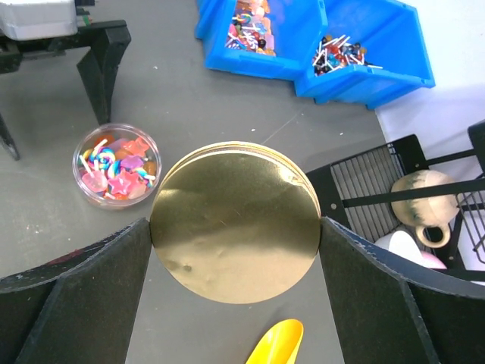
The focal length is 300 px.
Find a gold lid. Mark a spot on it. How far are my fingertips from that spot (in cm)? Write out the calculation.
Where the fingertips would meet: pixel (235, 225), depth ≈ 14.9 cm
Gold lid: pixel (235, 221), depth ≈ 13.6 cm
Ahead = object depth - fingertip depth = 13.6 - 14.9 = -1.3 cm
Right of the fingertips ≈ 0.0 cm
Down from the fingertips ≈ -0.3 cm
Straight-line distance = sqrt(ahead^2 + right^2 + down^2) = sqrt((-1.3)^2 + 0.0^2 + (-0.3)^2) = 1.3 cm
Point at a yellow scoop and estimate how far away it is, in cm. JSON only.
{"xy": [278, 346], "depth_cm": 36.7}
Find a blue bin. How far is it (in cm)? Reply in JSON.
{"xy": [384, 26], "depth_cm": 55.1}
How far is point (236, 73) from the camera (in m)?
0.453
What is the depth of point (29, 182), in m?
0.303
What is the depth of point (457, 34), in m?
0.488
